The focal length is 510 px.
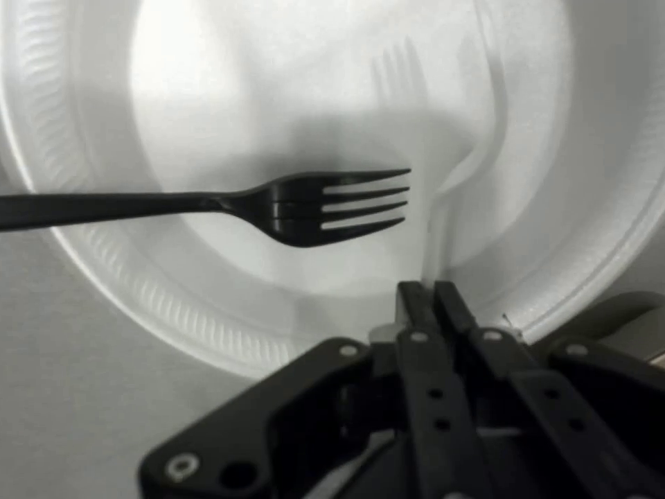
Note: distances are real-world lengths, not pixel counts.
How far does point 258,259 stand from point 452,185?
0.08 metres

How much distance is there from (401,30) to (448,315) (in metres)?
0.10

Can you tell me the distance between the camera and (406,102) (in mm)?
182

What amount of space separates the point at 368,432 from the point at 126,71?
0.14 metres

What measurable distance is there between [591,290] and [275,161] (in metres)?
0.13

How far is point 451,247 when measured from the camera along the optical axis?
209 millimetres

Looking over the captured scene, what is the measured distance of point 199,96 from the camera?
0.583 feet

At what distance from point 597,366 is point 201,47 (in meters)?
0.15

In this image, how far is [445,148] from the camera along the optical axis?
190 millimetres

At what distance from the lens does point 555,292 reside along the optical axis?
0.20 m

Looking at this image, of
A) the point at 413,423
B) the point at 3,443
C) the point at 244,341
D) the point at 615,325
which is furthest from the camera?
the point at 3,443

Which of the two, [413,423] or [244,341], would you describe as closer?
[413,423]

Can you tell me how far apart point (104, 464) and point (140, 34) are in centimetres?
21.7

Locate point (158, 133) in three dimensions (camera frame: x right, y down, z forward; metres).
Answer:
(-0.063, -0.042, 0.183)

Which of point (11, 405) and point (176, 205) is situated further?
point (11, 405)

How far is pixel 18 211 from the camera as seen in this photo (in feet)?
0.55

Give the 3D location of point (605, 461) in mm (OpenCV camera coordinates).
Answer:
(42, 32, 78)

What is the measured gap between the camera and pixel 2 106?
0.513 ft

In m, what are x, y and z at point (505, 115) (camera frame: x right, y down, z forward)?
(0.063, -0.049, 0.185)

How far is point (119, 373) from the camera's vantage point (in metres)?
0.24

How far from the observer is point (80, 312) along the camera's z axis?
221mm

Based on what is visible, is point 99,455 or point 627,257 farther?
point 99,455

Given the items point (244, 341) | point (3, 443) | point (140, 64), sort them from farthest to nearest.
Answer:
point (3, 443), point (244, 341), point (140, 64)
